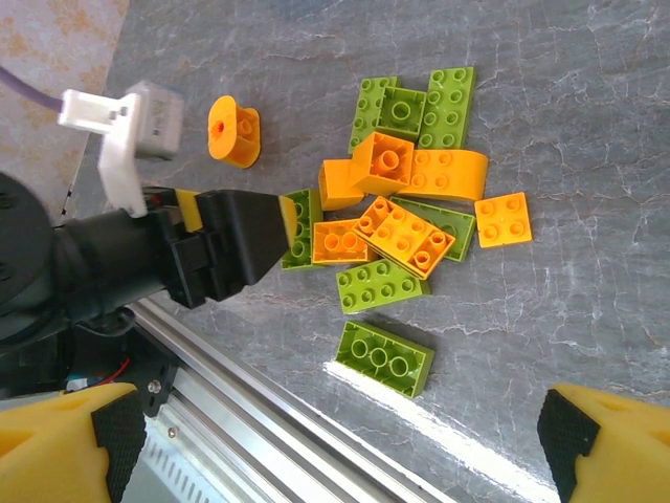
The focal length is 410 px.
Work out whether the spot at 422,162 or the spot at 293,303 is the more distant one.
The spot at 293,303.
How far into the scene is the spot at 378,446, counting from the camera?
29.8 centimetres.
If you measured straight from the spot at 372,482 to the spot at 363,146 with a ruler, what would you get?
24.4 centimetres.
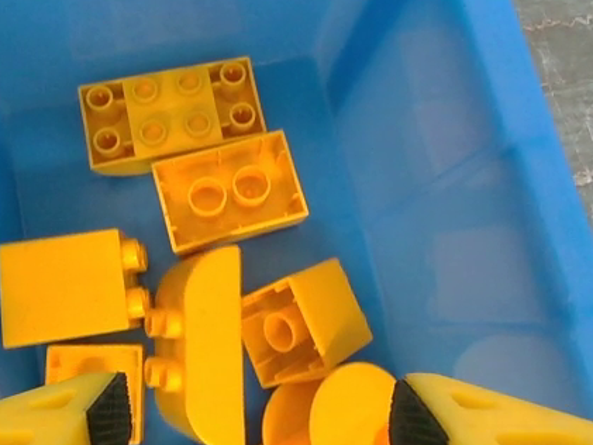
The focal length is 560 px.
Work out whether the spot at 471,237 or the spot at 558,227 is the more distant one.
The spot at 471,237.
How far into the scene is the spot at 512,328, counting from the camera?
13.2 centimetres.
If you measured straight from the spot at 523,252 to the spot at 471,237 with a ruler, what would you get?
2.1 centimetres.
